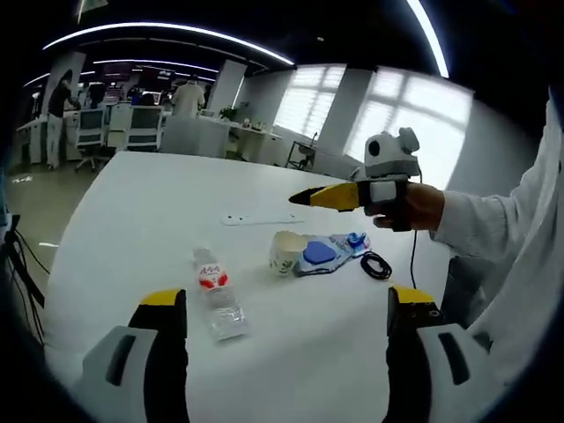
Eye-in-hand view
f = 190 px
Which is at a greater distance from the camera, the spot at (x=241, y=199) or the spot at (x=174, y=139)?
the spot at (x=174, y=139)
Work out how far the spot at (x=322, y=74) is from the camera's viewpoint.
324 centimeters
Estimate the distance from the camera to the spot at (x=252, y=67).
480 centimeters
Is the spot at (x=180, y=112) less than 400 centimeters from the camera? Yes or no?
yes
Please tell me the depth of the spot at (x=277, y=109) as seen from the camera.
442 centimeters
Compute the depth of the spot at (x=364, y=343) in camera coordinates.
27 centimeters
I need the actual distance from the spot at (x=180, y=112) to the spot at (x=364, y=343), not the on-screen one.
287 centimeters
